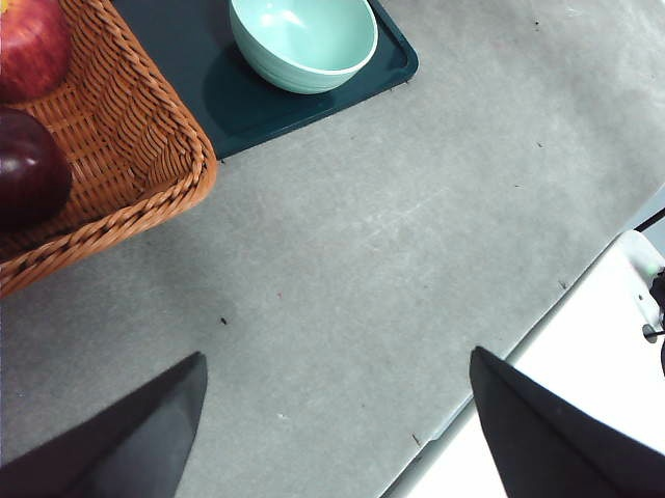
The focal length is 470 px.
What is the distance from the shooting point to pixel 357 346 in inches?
13.59

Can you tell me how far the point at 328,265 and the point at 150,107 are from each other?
0.162 metres

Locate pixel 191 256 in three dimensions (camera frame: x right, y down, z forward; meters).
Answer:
(-0.101, 0.005, 0.321)

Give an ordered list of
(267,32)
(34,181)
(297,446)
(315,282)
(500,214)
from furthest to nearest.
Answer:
(500,214) > (267,32) > (315,282) > (297,446) > (34,181)

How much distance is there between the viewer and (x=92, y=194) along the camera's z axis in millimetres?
302

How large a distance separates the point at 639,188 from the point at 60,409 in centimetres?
60.9

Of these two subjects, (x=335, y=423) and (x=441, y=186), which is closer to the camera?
(x=335, y=423)

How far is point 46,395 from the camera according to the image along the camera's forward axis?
261 millimetres

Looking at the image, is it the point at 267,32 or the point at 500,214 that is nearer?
the point at 267,32

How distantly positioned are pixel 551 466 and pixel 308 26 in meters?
0.425

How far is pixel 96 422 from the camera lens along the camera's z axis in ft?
0.283

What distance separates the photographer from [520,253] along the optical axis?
17.45 inches

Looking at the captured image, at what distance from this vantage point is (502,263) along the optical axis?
43.0 centimetres

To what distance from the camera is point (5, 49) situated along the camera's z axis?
25.0cm

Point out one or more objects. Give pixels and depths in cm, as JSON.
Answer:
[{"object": "plum", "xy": [30, 171], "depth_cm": 24.0}]

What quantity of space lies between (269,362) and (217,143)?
0.166 m

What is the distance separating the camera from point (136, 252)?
0.308 meters

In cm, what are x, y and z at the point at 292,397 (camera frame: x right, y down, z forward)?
(-3.2, 9.8, 31.3)
